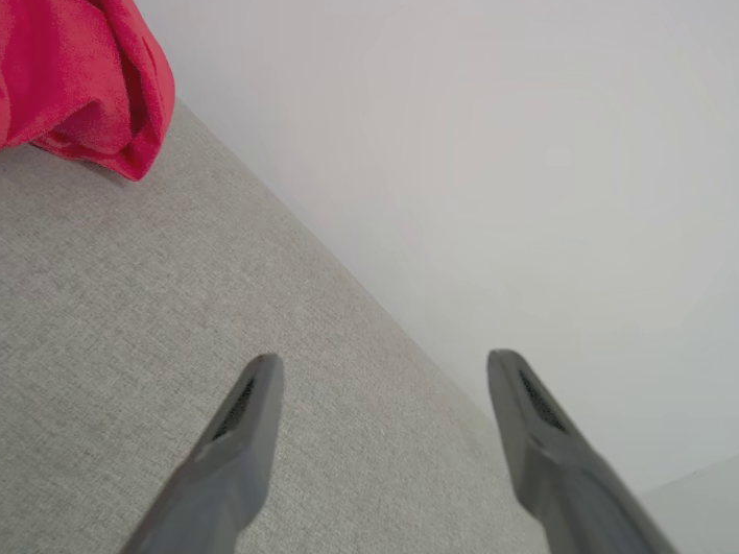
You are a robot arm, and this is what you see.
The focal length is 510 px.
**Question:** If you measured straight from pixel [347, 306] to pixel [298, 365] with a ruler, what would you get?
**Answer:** About 93mm.

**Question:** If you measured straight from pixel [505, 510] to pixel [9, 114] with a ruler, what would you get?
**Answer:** About 374mm.

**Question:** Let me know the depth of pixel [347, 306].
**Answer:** About 385mm.

